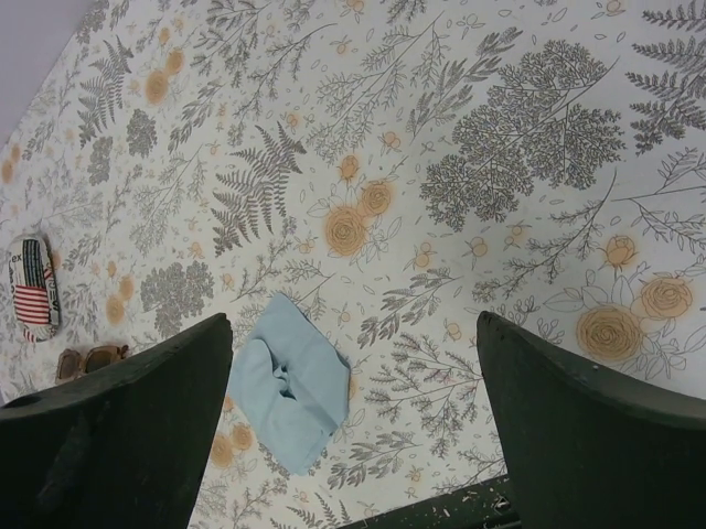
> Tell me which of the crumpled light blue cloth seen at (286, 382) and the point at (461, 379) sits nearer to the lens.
point at (461, 379)
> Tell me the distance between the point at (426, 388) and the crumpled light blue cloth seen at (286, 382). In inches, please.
5.6
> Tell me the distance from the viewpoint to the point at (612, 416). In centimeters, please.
7.0
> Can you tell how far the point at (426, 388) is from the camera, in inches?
14.0
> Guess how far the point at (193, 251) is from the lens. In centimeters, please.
48.6
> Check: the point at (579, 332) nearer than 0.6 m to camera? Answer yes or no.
yes
